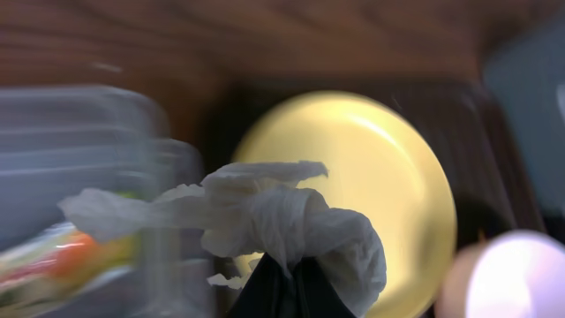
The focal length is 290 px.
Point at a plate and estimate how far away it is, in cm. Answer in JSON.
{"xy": [330, 127], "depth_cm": 25.4}
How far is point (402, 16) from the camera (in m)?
0.321
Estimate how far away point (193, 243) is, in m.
0.208
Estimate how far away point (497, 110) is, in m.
0.299
